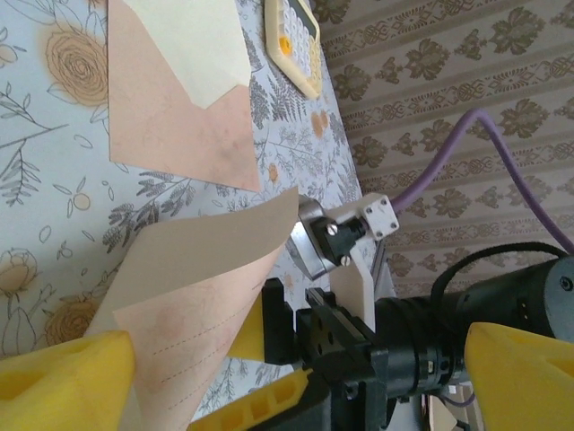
Q1. Tell me the distance from the viewpoint to the yellow calculator @ (296, 40). Answer in a sentence.
A1. That's 43.2 cm.

Q2. So how far away from us is the salmon envelope @ (171, 118) in this picture? Tell me briefly.
A2. Around 25.6 cm.

Q3. Where along the depth axis is the spot at (445, 65), counting from the camera? Tell me briefly.
A3. Around 59.9 cm.

Q4. How far back from the lens is the spot at (381, 381)? Tell me briefly.
A4. 16.3 cm, roughly.

Q5. Distance of the salmon envelope @ (171, 118) relative to the spot at (445, 65)? Tell me briefly.
A5. Just about 52.9 cm.

Q6. What is the distance between the camera and the spot at (157, 162)? Answer in a sentence.
A6. It's 23.8 cm away.

Q7. The yellow calculator @ (296, 40) to the spot at (381, 381), how far? Tell me briefly.
A7. roughly 40.0 cm

